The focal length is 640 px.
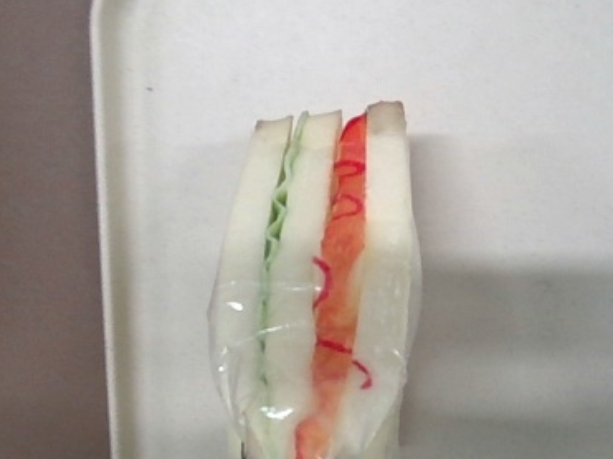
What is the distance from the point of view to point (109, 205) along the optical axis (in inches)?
9.42

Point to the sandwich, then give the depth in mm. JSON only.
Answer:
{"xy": [316, 335], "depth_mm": 153}

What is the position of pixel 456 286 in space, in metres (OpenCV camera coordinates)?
(0.056, 0.021, 0.232)

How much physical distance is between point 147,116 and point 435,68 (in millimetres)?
105

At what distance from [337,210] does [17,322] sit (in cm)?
15.7

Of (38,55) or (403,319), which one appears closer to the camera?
(403,319)

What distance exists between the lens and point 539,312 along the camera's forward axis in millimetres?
229

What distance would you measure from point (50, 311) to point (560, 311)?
197mm

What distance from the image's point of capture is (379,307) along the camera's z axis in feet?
0.512

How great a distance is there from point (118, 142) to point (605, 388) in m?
0.202

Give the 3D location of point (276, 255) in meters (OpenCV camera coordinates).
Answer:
(-0.008, 0.007, 0.171)

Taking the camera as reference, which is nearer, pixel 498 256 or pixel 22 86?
pixel 498 256

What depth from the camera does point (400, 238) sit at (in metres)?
0.166

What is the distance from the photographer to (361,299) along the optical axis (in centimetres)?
15.7

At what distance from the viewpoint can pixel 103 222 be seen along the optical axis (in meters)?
0.238

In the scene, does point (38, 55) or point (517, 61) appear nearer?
point (517, 61)

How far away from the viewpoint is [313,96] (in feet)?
0.764

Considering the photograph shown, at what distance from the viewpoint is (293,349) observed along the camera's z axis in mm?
152
